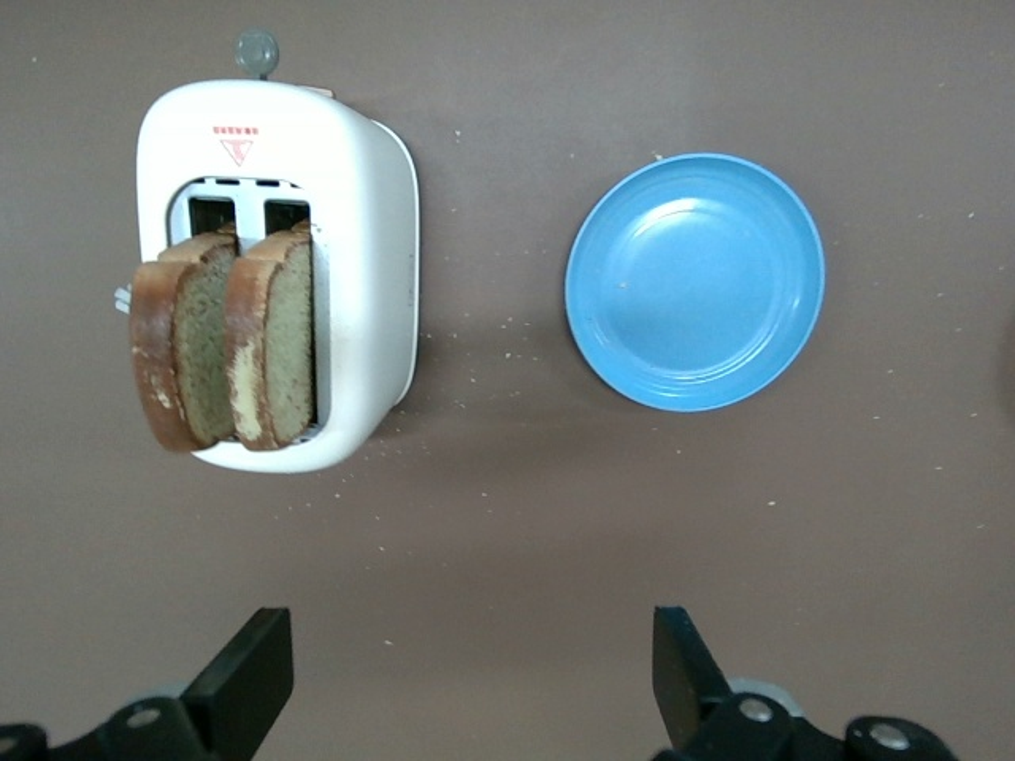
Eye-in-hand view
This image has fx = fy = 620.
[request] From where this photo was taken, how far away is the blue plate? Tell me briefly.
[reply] The depth is 48.9 cm.
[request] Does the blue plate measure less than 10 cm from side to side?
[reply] No.
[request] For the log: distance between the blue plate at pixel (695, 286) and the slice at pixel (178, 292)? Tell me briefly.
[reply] Around 36.7 cm, point to point.
